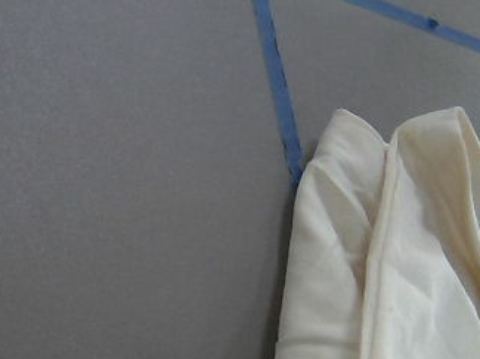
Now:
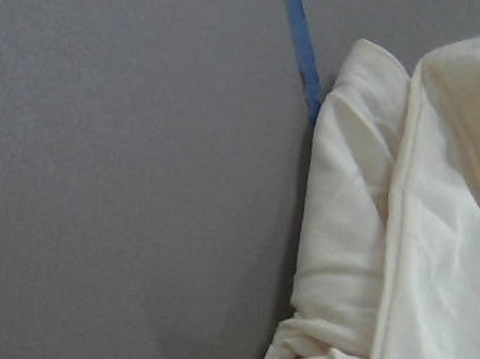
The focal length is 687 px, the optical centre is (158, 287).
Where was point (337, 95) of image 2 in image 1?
[317, 164]
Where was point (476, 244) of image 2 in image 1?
[451, 307]
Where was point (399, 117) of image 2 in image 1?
[377, 185]
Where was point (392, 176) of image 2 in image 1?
[369, 245]
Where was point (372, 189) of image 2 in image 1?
[351, 257]
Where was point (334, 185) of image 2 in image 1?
[314, 254]
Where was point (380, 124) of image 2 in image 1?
[358, 192]
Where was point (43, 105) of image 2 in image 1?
[34, 187]
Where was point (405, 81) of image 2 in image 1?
[382, 150]
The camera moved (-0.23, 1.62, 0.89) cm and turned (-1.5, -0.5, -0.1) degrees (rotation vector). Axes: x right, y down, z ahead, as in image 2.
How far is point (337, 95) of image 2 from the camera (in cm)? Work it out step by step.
In image 1: (317, 164)
Lens distortion: small
Corrected for the turn = (317, 164) rotated by (1.5, 0.5, 0.1) degrees = (324, 145)
Shift in y = 145 − 95 = 50 px
Pixels from centre = 145 − 287 = -142 px
Depth = (focal length × move down − pixels from centre × move ahead) ÷ shift = (687 × 1.62 − (-142) × 0.89) ÷ 50 = (1112.94 − (-126.38)) ÷ 50 = 1239.32 ÷ 50 = 24.8 cm
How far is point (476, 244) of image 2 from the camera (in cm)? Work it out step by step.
In image 1: (451, 307)
Lens distortion: small
Corrected for the turn = (451, 307) rotated by (1.5, 0.5, 0.1) degrees = (458, 290)
Shift in y = 290 − 244 = 46 px
Pixels from centre = 290 − 287 = 3 px
Depth = (focal length × move down − pixels from centre × move ahead) ÷ shift = (687 × 1.62 − 3 × 0.89) ÷ 46 = (1112.94 − 2.67) ÷ 46 = 1110.27 ÷ 46 = 24.1 cm
